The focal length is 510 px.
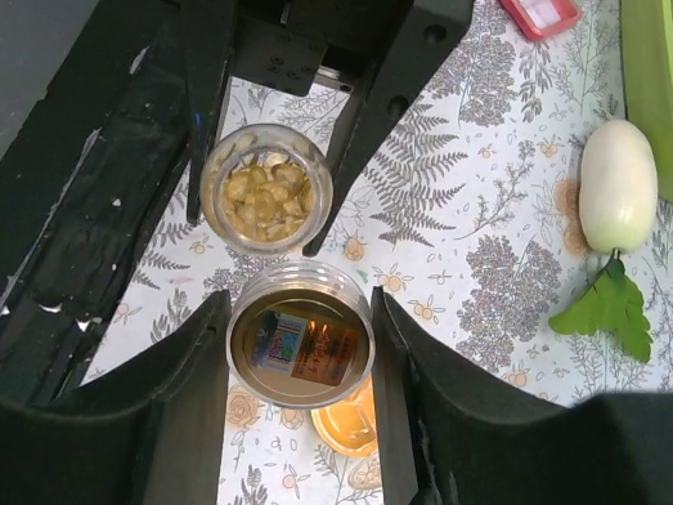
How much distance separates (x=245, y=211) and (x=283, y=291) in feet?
0.27

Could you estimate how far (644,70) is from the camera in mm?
484

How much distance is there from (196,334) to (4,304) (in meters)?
0.33

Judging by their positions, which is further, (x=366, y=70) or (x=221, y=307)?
(x=366, y=70)

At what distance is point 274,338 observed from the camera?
0.13 metres

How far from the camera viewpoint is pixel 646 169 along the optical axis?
44.3 cm

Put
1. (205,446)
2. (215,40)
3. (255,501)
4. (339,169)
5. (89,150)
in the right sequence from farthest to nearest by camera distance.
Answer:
1. (89,150)
2. (255,501)
3. (339,169)
4. (215,40)
5. (205,446)

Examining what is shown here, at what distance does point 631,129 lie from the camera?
0.46 metres

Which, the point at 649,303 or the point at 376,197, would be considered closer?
the point at 376,197

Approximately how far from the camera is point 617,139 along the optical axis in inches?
18.06

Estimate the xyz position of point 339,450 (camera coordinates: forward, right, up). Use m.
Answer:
(0.372, 0.001, -0.144)

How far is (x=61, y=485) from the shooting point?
0.05 meters

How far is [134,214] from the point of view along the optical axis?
39.5 cm

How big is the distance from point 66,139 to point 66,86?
4.8cm

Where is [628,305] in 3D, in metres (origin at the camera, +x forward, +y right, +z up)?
(0.466, 0.261, -0.048)

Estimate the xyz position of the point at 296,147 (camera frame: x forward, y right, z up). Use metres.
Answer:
(0.196, -0.016, 0.041)

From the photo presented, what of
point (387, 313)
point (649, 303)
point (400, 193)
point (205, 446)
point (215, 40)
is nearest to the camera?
point (205, 446)

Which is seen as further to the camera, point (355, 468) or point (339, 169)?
point (355, 468)

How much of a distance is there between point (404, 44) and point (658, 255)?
1.397 ft

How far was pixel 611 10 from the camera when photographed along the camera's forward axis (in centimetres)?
55.1

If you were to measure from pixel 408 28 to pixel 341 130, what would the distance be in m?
0.07

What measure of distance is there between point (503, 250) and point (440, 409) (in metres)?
0.40

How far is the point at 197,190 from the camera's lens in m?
0.21
